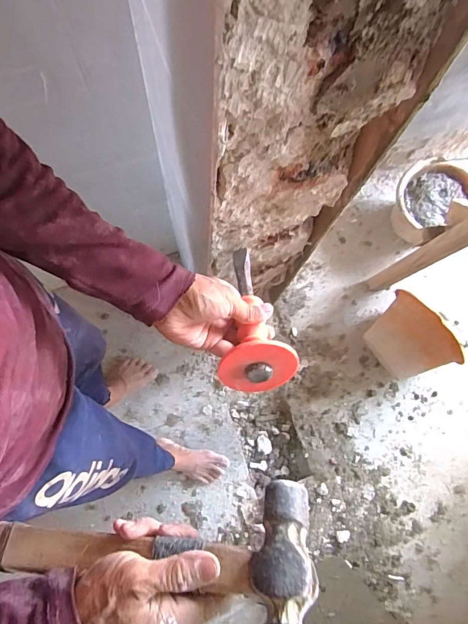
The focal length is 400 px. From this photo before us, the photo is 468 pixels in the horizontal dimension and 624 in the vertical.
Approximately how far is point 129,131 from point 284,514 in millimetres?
697

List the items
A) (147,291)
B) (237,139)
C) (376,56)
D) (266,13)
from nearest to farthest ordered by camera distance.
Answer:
1. (266,13)
2. (376,56)
3. (237,139)
4. (147,291)

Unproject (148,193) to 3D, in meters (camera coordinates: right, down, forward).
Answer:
(-0.195, -0.263, 0.900)

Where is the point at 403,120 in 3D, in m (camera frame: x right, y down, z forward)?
(0.146, -0.166, 0.369)

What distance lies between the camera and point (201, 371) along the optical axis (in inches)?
48.93

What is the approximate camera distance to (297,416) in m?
1.212

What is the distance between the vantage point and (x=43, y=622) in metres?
0.263

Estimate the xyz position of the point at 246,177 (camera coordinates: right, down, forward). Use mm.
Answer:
(10, -119, 364)

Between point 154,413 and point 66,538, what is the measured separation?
2.891ft

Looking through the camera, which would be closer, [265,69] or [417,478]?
[265,69]

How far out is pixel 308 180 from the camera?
1.341ft

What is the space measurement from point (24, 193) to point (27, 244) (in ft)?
0.131

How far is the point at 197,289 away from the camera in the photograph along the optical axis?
0.377m

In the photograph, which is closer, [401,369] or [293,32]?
[293,32]

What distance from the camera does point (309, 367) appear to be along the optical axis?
1254mm

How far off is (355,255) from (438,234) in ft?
1.223

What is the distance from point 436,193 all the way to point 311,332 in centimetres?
55.9

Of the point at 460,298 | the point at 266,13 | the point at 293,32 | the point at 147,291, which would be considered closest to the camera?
the point at 266,13

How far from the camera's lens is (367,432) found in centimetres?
120.9

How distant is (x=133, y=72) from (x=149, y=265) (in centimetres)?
44.1

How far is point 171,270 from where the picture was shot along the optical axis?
14.74 inches

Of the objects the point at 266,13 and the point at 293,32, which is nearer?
the point at 266,13

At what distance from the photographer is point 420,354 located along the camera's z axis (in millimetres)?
1112
